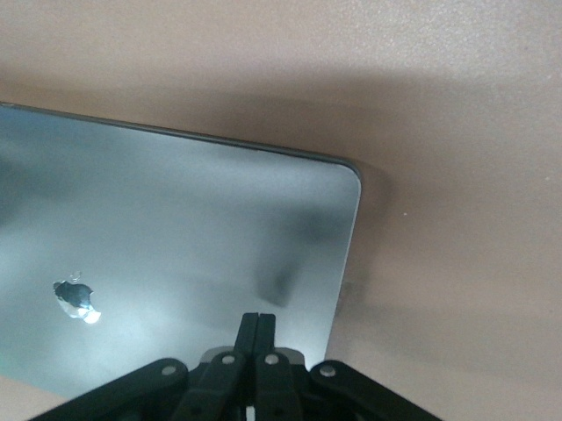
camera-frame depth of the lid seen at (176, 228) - 16.7 cm
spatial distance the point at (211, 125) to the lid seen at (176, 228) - 5.3 cm
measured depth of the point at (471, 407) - 17.6 cm
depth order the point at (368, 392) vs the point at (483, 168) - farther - the point at (483, 168)
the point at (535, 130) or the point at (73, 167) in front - the point at (535, 130)
